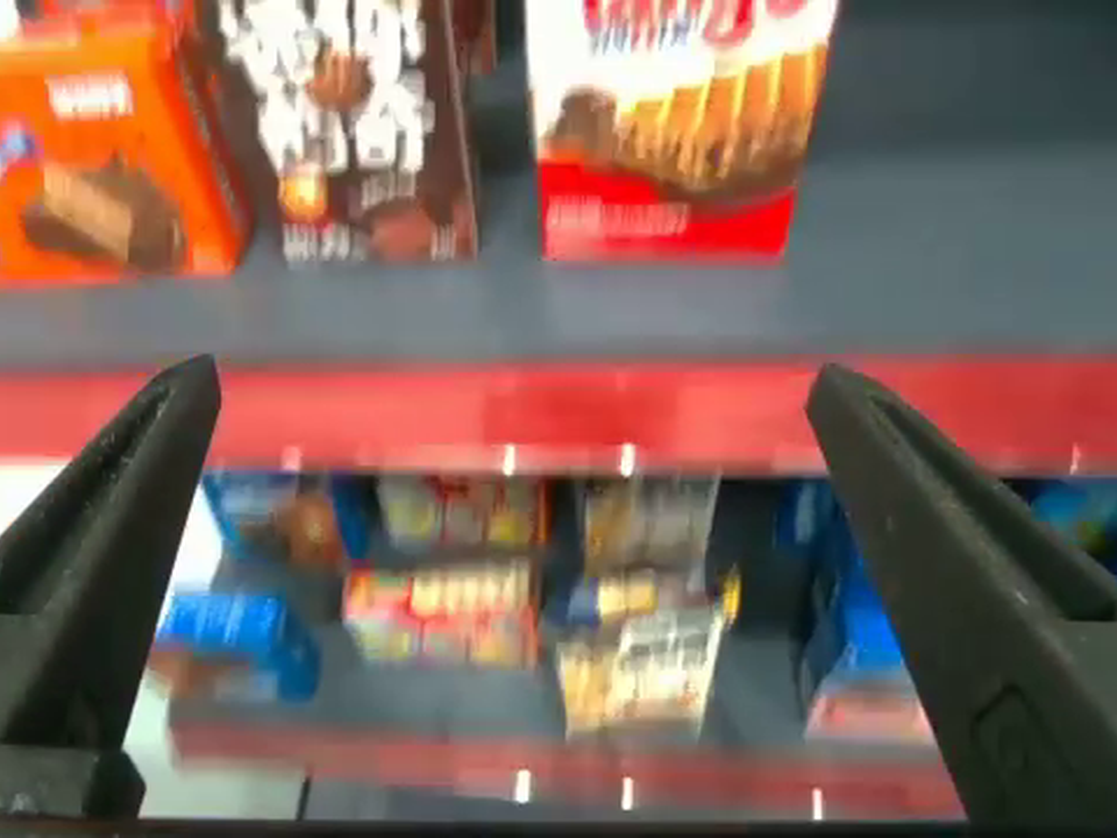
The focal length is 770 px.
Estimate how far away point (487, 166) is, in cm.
37.3
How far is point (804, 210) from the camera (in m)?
0.330
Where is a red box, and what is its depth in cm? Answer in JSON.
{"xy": [673, 80], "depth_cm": 25.7}
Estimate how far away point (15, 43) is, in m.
0.292
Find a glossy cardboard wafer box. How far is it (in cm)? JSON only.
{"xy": [22, 166], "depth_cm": 31.7}
